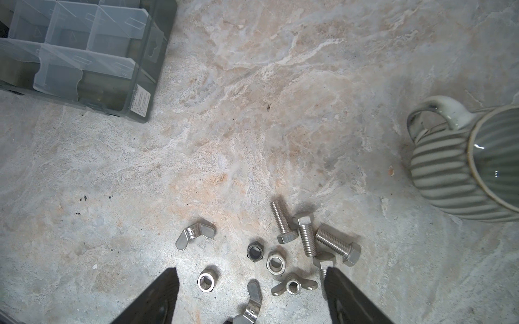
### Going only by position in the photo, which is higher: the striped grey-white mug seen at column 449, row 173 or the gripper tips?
The striped grey-white mug seen at column 449, row 173 is higher in the photo.

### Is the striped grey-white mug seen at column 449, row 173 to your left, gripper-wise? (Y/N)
N

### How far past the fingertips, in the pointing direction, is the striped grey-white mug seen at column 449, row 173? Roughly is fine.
Estimated 8 centimeters.

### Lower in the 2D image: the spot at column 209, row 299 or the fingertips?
The spot at column 209, row 299 is lower in the 2D image.

